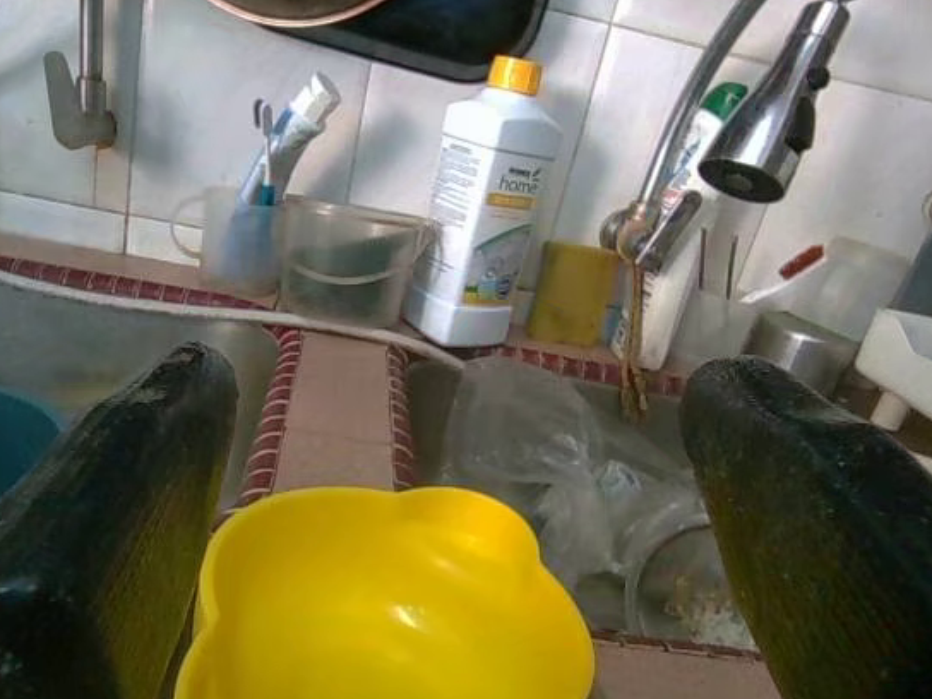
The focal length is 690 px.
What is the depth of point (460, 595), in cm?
23.8
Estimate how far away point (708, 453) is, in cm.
9.3
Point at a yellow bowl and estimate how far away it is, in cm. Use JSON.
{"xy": [377, 627], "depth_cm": 23.1}
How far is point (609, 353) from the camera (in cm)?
64.3
